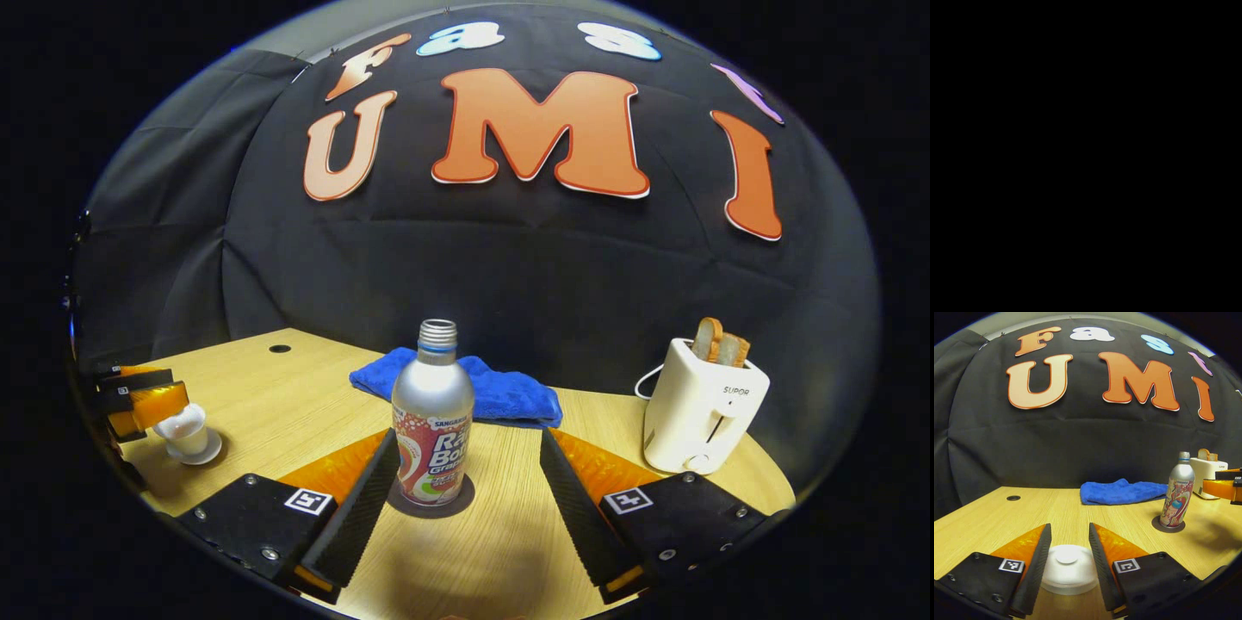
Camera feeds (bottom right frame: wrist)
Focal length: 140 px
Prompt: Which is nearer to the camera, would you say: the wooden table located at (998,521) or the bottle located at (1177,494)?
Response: the bottle

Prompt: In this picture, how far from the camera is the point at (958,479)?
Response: 467 mm

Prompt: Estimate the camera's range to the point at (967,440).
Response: 456 mm

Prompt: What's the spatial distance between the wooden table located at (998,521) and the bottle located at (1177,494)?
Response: 437 mm

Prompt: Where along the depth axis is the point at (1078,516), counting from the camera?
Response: 346 mm

